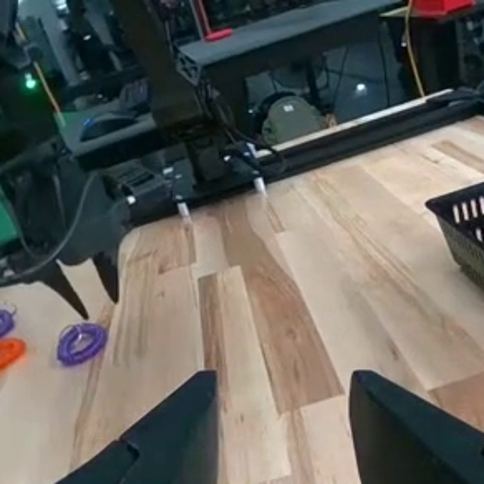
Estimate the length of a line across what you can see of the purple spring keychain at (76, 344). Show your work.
Actual size ≈ 4.7 cm
Endpoints: (56, 351), (107, 334)
Size in the image = √((107 − 56)² + (351 − 334)²) = 54 px
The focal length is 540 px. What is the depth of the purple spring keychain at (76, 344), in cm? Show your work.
Depth = focal length × actual size / size in the image = 540 × 4.7 / 54 = 47.0 cm
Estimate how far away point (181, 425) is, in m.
0.079
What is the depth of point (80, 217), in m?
0.371
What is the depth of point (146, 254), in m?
0.634
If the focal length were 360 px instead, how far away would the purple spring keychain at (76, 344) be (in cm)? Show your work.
Depth = focal length × actual size / size in the image = 360 × 4.7 / 54 = 31.3 cm
